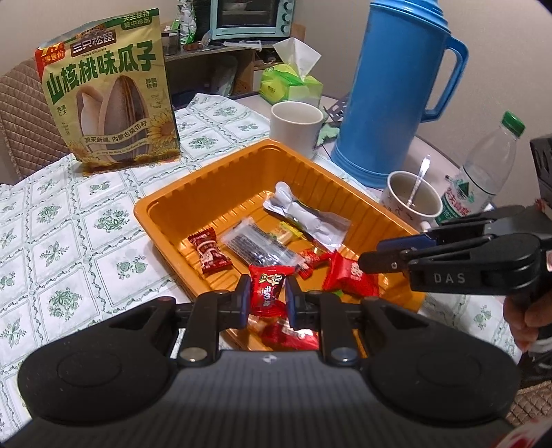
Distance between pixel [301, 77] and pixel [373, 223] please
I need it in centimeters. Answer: The real-world distance between pixel [301, 77] and pixel [373, 223] is approximately 40.0 cm.
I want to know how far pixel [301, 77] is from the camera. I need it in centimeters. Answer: The camera sees pixel [301, 77] at a depth of 51.2 cm.
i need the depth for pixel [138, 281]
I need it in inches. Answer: The estimated depth of pixel [138, 281] from the camera is 9.9 in.
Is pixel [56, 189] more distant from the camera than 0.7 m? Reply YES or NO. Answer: NO
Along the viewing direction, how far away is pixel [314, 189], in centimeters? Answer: Relative to the camera, pixel [314, 189] sits at a depth of 32.0 cm.
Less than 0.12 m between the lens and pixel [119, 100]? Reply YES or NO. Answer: NO
